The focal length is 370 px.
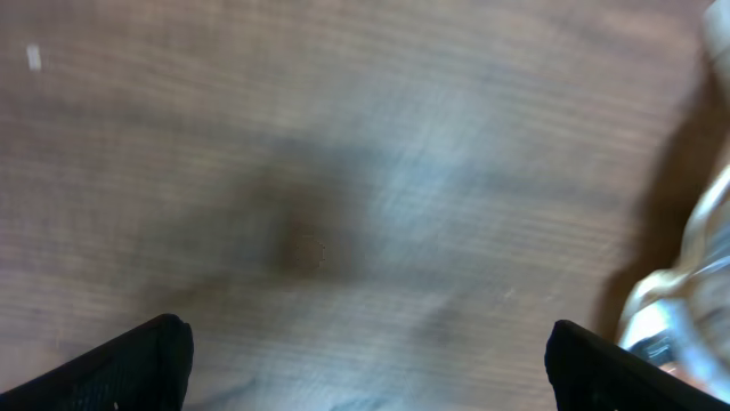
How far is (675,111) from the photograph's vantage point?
0.514 feet

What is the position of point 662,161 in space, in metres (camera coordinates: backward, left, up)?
(-0.156, -0.126, 0.019)

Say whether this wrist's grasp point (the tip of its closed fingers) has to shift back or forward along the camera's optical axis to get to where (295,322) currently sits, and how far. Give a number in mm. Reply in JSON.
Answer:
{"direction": "forward", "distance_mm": 47}

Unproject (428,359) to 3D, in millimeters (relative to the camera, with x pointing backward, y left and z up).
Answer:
(-146, -25, -60)

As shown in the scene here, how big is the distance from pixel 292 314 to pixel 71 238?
0.087 metres

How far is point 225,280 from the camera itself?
0.140m

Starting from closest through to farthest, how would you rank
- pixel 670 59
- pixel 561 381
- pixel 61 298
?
pixel 561 381, pixel 61 298, pixel 670 59

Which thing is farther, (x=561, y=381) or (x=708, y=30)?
(x=708, y=30)

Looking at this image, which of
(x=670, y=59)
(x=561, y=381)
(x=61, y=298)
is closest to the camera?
(x=561, y=381)

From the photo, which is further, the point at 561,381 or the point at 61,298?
the point at 61,298

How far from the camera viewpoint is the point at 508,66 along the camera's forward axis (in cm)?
15.1

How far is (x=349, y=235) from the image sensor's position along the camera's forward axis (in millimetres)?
144

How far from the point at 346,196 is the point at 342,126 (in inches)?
1.09

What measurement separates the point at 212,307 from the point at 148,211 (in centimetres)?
4.3

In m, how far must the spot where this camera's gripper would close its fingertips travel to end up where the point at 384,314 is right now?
0.051

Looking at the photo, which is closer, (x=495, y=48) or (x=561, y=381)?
(x=561, y=381)

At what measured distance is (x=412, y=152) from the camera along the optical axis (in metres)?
0.147

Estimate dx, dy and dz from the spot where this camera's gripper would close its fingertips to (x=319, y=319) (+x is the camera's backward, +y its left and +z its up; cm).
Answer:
(-4.8, 1.7, -1.0)

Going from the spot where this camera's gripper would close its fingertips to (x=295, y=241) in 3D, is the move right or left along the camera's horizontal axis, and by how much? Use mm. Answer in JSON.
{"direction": "left", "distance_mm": 26}

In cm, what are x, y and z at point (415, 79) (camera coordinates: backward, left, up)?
(-14.8, -2.0, 5.1)

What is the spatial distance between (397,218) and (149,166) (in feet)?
0.316

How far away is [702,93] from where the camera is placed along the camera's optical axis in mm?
158

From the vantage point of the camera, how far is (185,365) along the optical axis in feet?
0.321

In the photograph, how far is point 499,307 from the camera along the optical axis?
149mm

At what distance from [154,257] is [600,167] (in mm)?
182

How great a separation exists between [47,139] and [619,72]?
229 millimetres

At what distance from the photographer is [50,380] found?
0.062 meters
